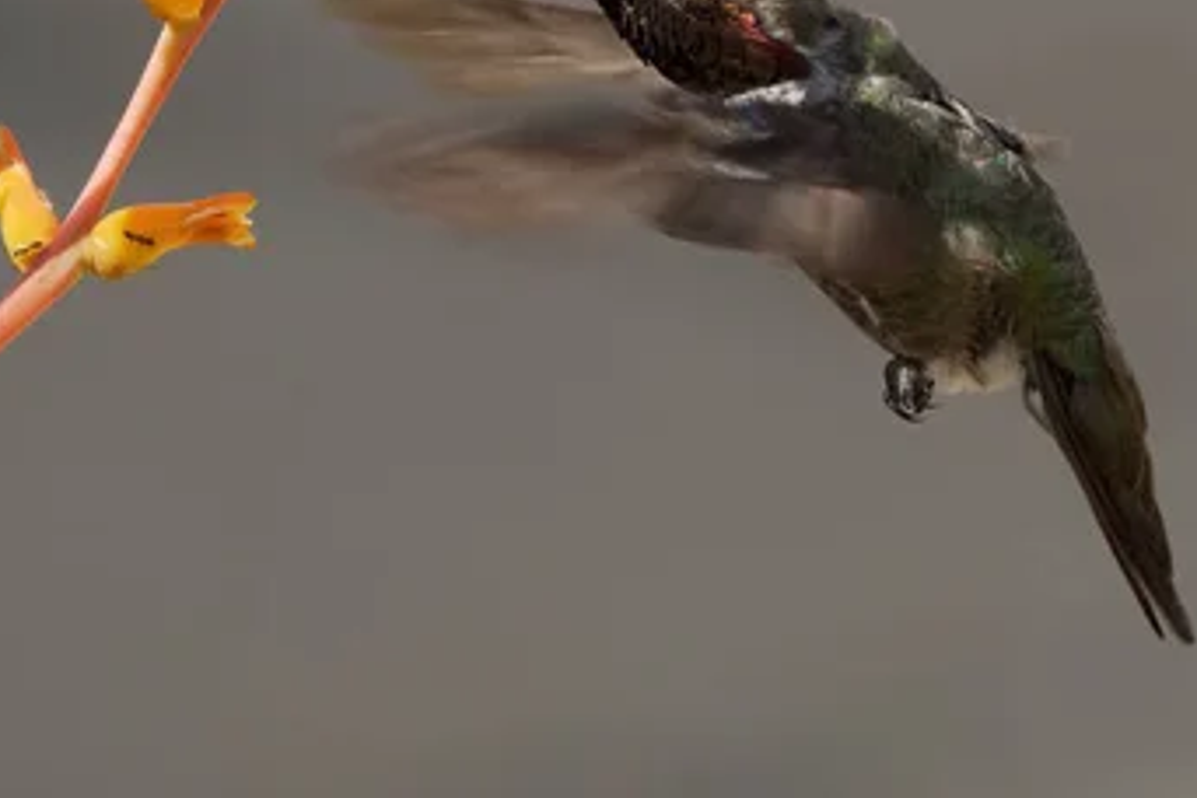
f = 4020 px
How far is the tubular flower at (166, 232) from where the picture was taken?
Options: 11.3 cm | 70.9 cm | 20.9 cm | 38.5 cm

38.5 cm

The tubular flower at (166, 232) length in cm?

1.7 cm

